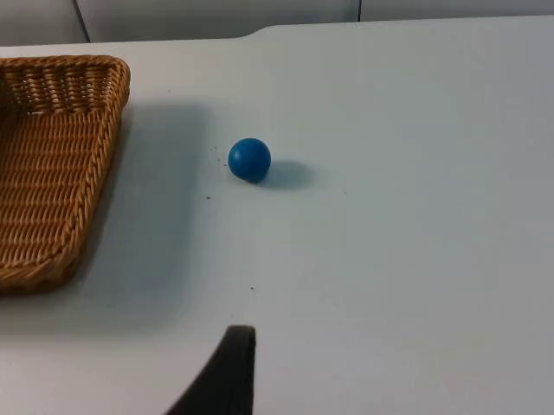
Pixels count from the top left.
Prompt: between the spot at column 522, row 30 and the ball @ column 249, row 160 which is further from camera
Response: the spot at column 522, row 30

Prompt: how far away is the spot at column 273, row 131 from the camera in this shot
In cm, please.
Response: 57.7 centimeters

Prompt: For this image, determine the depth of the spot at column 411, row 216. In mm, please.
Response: 486 millimeters

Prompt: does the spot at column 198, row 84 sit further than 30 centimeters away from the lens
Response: yes

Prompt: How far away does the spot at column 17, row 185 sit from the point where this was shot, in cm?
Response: 52.8 centimeters

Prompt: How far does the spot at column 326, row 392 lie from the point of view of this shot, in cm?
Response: 38.3 centimeters

